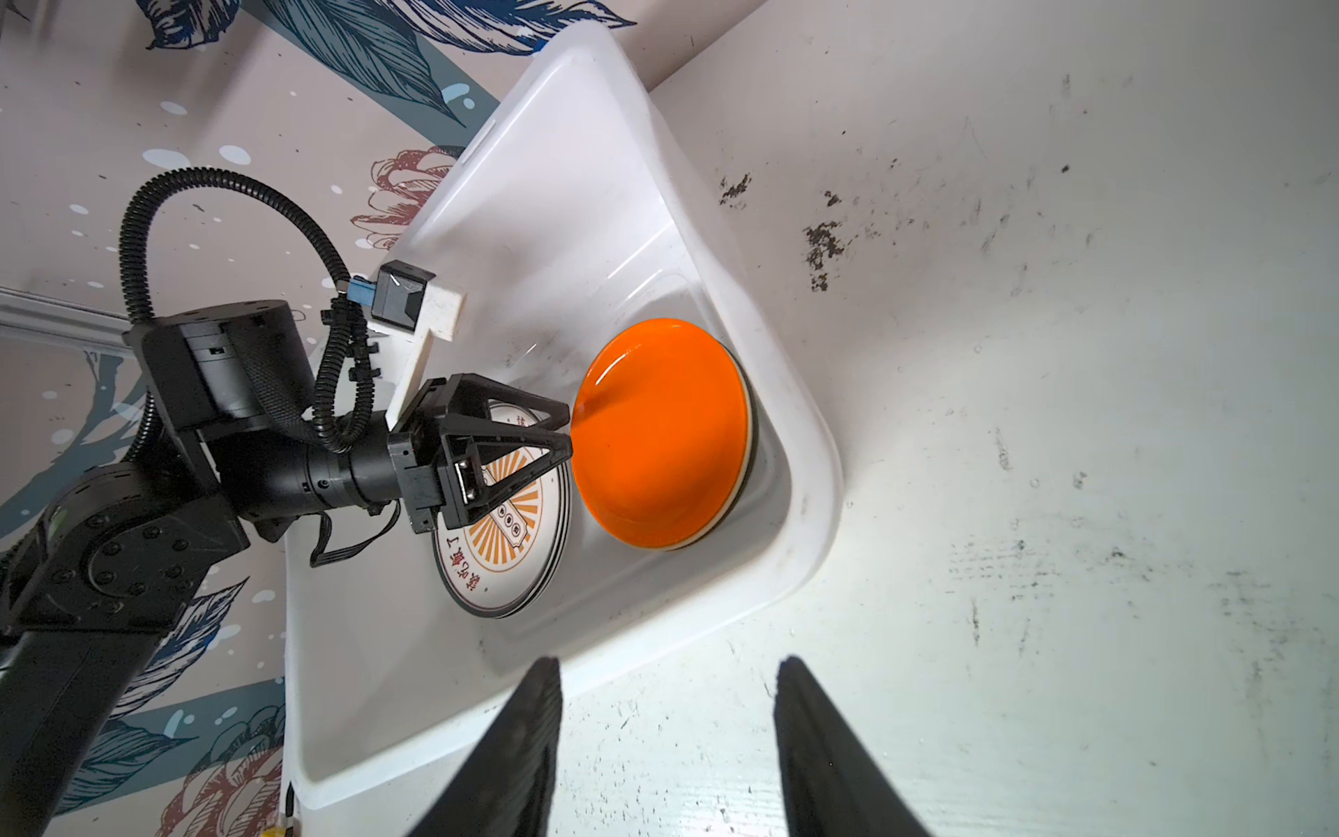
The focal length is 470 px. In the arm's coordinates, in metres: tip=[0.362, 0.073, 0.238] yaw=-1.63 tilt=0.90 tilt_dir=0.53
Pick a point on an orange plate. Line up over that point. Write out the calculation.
Orange plate: pixel (660, 436)
Going straight down, the gripper lands at: (885, 584)
Error right in the image ≈ -0.138 m
Error up in the image ≈ 0.092 m
Image right, in the arm's axes = (cos(yaw), sin(yaw)) = (cos(-1.63), sin(-1.63)) = (-0.059, -0.998)
Image up, in the arm's axes = (-sin(yaw), cos(yaw)) = (0.998, -0.059)
Move = error right · image right + error up · image up = -0.138 · (-0.059, -0.998) + 0.092 · (0.998, -0.059) = (0.100, 0.132) m
New position = tip + move = (0.362, 0.073) + (0.100, 0.132) = (0.462, 0.205) m
Length of the move = √(0.100² + 0.132²) = 0.166 m
Lined up before the move (within 0.02 m)? 0.166 ≥ 0.02, so no
